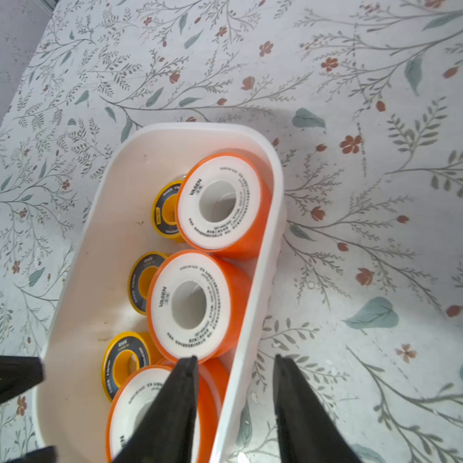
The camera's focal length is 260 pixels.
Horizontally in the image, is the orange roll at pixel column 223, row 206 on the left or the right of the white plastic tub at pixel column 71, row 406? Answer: right
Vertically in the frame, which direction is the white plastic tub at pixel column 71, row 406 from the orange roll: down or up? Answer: down
